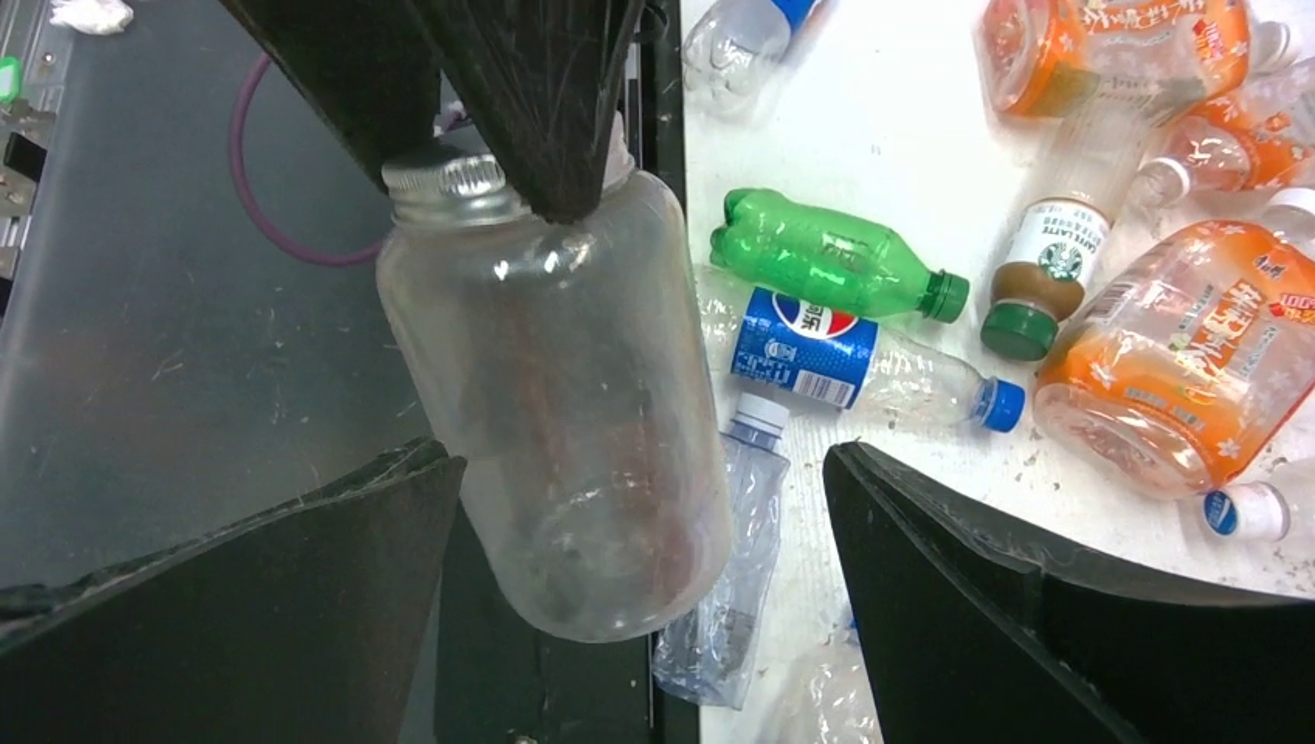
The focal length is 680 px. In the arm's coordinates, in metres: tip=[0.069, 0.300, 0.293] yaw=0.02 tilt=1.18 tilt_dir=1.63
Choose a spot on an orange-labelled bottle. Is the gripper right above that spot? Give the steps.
Orange-labelled bottle: at (1179, 358)
Going straight down, the gripper lands at: (639, 453)
Offset right in the image: about 0.264 m
Offset up in the image: about 0.086 m
Image right, in the arm's axes = (cos(yaw), sin(yaw)) = (cos(0.02), sin(0.02)) = (1.000, 0.020)
Image up, in the arm's axes = (-sin(yaw), cos(yaw)) = (-0.020, 1.000)
Move = offset right * image right + offset up * image up = 0.264 * (1.000, 0.020) + 0.086 * (-0.020, 1.000) = (0.262, 0.091) m
New position = tip + move = (0.069, 0.300) + (0.262, 0.091) = (0.331, 0.391) m
Distance to move = sqrt(0.262^2 + 0.091^2) = 0.277 m
Lined up (within 0.02 m)? 0.277 >= 0.02, so no
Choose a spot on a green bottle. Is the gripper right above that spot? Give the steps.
Green bottle: at (831, 253)
Going straight down, the gripper lands at: (639, 453)
Offset right in the image: about 0.087 m
Offset up in the image: about 0.163 m
Image right, in the arm's axes = (cos(yaw), sin(yaw)) = (cos(0.02), sin(0.02)) = (1.000, 0.020)
Image up, in the arm's axes = (-sin(yaw), cos(yaw)) = (-0.020, 1.000)
Move = offset right * image right + offset up * image up = 0.087 * (1.000, 0.020) + 0.163 * (-0.020, 1.000) = (0.084, 0.165) m
New position = tip + move = (0.069, 0.300) + (0.084, 0.165) = (0.153, 0.465) m
Distance to move = sqrt(0.084^2 + 0.165^2) = 0.185 m
Lined up (within 0.02 m)? 0.185 >= 0.02, so no
